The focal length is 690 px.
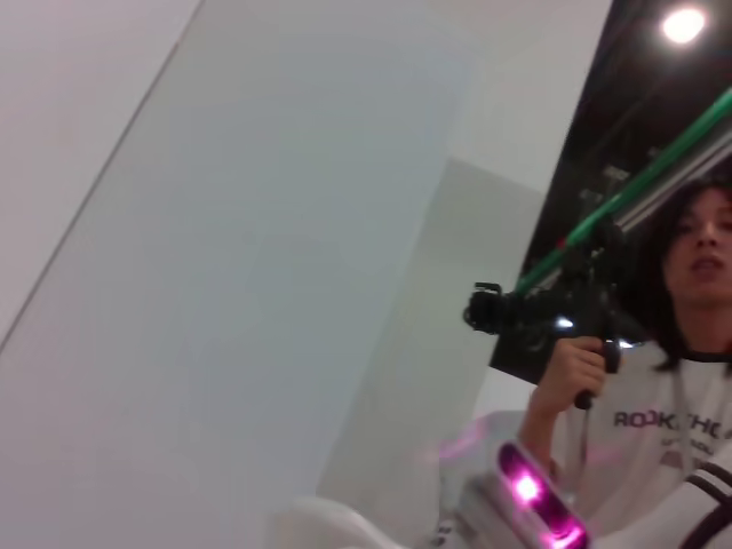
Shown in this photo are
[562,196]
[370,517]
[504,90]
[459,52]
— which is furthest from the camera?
[562,196]

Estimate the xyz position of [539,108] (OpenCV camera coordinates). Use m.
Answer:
(0.541, -0.509, 2.100)

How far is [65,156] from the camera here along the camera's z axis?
0.798 metres

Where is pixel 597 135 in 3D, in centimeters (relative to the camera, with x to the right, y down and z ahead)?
(157.7, -94.0, 463.1)

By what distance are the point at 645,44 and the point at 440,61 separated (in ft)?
10.468

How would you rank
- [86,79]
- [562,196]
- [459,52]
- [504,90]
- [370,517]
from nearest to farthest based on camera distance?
[86,79] → [459,52] → [370,517] → [504,90] → [562,196]

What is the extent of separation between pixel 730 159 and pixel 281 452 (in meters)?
3.139

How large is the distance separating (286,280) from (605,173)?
174.07 inches

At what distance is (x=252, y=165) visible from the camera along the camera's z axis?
921 millimetres

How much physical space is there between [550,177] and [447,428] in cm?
80.4

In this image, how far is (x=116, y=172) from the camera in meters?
0.891

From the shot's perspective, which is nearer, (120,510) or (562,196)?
(120,510)

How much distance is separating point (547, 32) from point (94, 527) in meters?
1.953

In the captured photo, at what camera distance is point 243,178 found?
3.000ft

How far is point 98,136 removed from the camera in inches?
33.70

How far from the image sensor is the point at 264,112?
0.945m

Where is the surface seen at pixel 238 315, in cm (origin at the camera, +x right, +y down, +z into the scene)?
(-14.9, 4.6, 86.5)

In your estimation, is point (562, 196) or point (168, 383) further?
point (562, 196)

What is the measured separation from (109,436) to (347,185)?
428 mm

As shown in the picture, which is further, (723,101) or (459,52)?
(723,101)

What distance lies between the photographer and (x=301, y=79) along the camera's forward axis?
96.8 centimetres

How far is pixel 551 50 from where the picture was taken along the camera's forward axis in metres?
2.163

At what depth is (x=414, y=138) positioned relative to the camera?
3.185 ft
